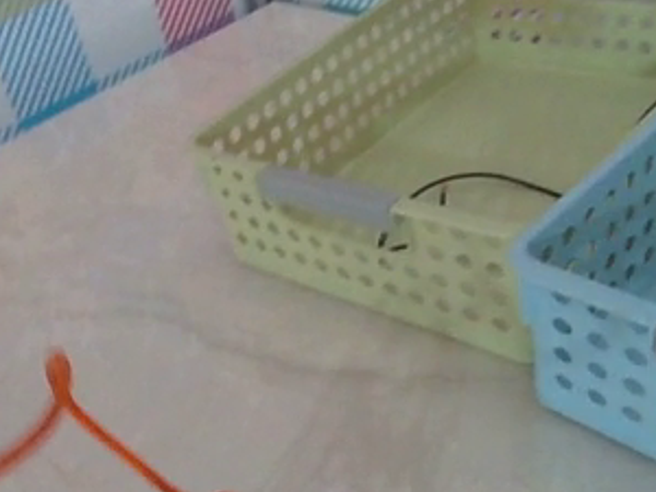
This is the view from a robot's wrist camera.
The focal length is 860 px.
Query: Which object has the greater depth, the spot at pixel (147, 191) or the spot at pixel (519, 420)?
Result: Farther: the spot at pixel (147, 191)
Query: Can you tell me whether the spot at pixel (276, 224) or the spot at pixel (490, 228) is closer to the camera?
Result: It looks like the spot at pixel (490, 228) is nearer.
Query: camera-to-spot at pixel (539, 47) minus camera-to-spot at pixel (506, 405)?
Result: The gap is 24.2 centimetres.
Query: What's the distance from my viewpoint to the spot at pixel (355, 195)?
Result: Its depth is about 38.8 centimetres.
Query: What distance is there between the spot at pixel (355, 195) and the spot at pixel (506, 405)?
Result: Somewhere around 11.3 centimetres.
